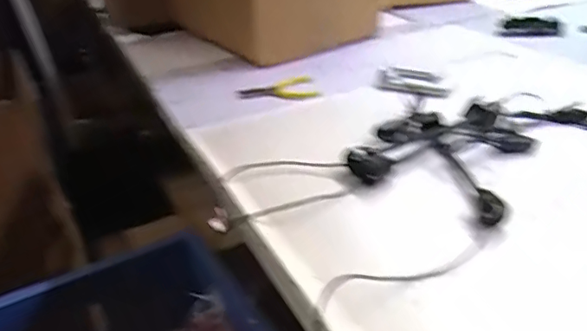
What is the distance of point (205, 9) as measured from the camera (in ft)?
4.148

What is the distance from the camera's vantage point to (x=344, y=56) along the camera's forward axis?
0.973 metres

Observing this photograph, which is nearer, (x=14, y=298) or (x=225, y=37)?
(x=14, y=298)

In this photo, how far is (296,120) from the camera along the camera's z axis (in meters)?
0.777

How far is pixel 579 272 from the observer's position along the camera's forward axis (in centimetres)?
43.2

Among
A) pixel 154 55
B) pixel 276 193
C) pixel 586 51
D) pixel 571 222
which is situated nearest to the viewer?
pixel 571 222

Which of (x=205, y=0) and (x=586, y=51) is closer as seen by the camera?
(x=586, y=51)

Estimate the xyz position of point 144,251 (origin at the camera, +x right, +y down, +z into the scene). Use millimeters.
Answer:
(-247, 142, 913)

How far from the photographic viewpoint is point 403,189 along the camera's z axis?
1.893ft

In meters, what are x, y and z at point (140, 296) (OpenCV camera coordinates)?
(-0.251, 0.216, 0.909)

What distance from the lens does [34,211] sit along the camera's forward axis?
4.772 ft

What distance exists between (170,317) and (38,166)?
1.956 feet

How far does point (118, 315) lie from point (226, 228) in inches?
18.07

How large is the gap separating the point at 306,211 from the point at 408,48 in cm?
54.4

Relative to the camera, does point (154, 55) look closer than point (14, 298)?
No

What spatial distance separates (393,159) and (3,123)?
865 millimetres

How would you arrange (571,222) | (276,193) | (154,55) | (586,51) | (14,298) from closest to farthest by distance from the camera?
(571,222) → (276,193) → (14,298) → (586,51) → (154,55)

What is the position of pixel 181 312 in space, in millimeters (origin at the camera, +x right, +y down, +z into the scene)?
(-198, 259, 976)

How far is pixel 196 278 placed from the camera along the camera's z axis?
949mm

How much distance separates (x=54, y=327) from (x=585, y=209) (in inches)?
29.81

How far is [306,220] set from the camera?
542 mm

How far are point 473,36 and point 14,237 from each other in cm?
127.2

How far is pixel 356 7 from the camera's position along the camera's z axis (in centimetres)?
107.2
